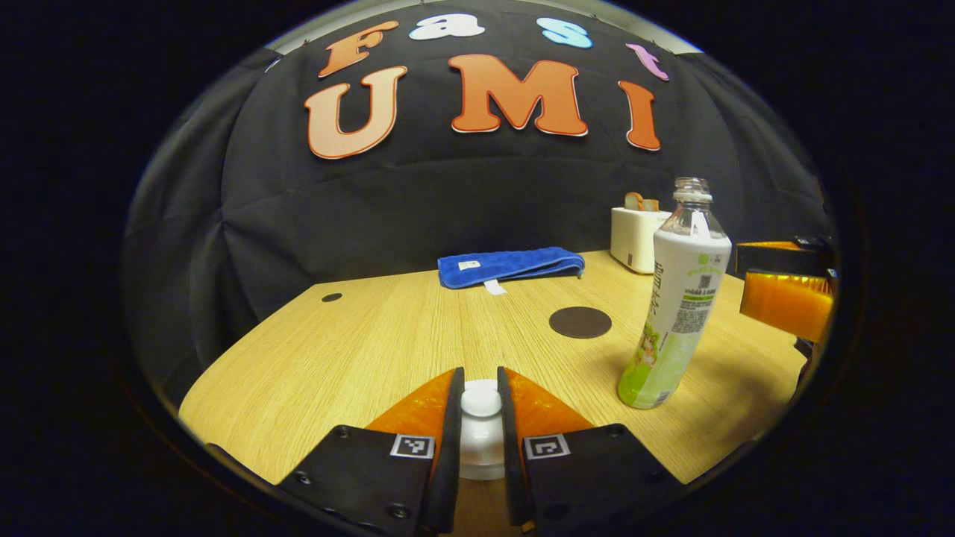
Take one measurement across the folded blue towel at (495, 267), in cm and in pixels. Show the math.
Actual size ≈ 34.5 cm
Edge pixels: (439, 273), (582, 258)
Size in the image = sqrt((582 - 439)^2 + (273 - 258)^2) = 144 px
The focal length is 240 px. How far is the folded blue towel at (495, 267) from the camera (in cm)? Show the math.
Depth = focal length * actual size / size in the image = 240 * 34.5 / 144 = 57.5 cm
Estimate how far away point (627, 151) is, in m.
0.487
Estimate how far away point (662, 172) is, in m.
0.494
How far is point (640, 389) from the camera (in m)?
0.149
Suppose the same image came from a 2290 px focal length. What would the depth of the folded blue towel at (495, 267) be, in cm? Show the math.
Depth = focal length * actual size / size in the image = 2290 * 34.5 / 144 = 548.6 cm
